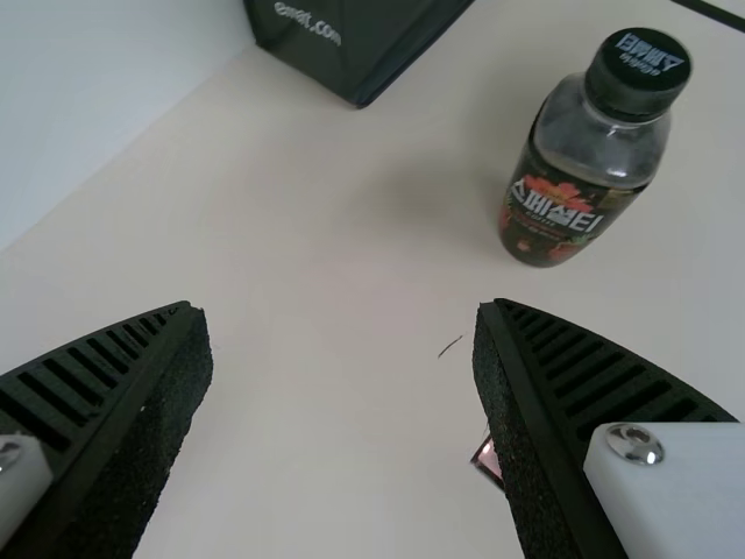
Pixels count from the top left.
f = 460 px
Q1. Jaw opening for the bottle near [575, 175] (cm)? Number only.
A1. 6.5

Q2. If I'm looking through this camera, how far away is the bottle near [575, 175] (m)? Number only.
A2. 0.230

